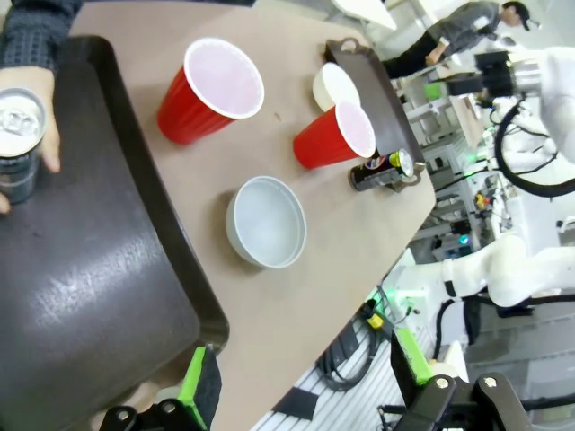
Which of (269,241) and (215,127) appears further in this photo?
(269,241)

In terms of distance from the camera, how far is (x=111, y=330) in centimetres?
28.4

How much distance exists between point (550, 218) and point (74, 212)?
3.366m

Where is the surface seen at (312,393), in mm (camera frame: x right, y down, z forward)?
(75, 405, 696)

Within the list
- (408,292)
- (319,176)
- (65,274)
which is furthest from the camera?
(408,292)

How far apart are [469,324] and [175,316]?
8.033ft

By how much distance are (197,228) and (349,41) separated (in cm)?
68.7

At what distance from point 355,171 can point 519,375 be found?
123.00 inches

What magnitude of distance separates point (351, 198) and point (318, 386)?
1.565 feet

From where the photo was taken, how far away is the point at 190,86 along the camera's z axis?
28.0 cm

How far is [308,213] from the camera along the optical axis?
0.524m

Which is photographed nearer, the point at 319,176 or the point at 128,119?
the point at 128,119

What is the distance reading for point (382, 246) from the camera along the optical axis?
2.096 ft

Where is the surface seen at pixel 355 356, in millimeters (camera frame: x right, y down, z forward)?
(216, 386, 873)

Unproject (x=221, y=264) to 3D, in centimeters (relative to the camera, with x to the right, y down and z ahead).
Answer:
(-7.3, 5.2, 39.5)

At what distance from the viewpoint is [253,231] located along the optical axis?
0.422 metres

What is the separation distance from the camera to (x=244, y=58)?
0.327 meters

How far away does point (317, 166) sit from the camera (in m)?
0.539

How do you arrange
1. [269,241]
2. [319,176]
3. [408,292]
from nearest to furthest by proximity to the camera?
[269,241]
[319,176]
[408,292]

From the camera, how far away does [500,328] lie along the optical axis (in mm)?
2570

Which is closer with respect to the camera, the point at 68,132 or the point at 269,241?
the point at 68,132

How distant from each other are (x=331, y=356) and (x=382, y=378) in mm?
319

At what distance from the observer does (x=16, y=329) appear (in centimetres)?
21.1
